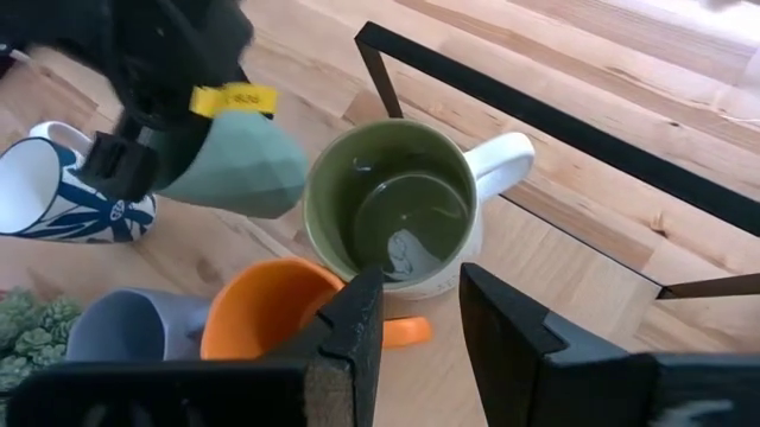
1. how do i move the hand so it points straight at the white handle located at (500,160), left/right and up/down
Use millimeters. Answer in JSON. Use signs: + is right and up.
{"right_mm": 49, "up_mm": 10}
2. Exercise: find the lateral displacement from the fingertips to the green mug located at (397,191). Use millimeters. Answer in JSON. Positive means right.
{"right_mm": -4}
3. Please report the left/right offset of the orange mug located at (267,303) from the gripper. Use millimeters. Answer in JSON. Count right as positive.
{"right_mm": -85}
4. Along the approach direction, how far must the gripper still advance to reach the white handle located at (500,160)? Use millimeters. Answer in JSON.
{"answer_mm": 107}
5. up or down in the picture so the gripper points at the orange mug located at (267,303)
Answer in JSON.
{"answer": "down"}
